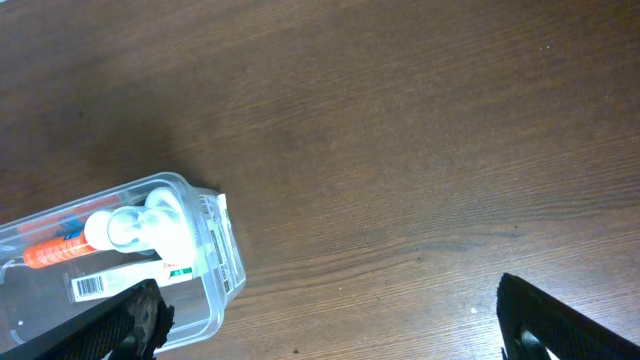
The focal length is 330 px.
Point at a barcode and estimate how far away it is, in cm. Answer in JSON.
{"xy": [90, 285], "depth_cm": 30.4}
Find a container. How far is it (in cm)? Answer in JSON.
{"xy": [43, 293], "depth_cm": 37.0}
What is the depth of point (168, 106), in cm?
36.4
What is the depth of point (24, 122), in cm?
38.5
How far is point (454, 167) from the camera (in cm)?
32.6
